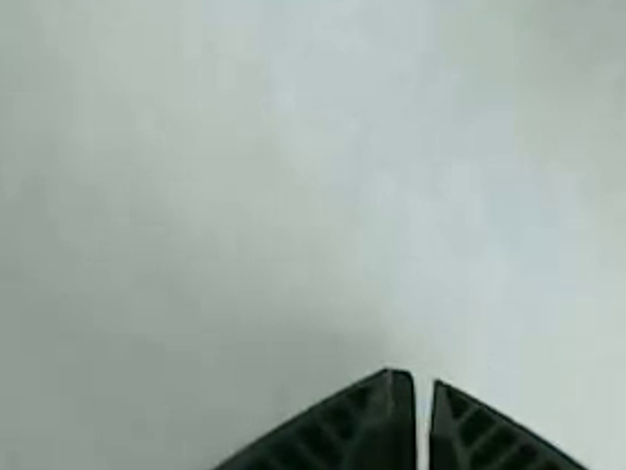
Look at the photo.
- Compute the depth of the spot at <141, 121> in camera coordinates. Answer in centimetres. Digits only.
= 14.7
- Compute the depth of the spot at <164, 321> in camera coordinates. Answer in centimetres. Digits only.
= 14.3
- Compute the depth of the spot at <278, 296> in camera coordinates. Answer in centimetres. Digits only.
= 14.2
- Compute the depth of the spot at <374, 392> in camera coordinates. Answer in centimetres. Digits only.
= 12.3
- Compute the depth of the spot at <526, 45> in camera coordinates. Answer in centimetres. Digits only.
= 14.2
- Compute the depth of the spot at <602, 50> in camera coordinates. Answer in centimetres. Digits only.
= 14.1
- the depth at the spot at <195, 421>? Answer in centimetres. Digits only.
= 14.1
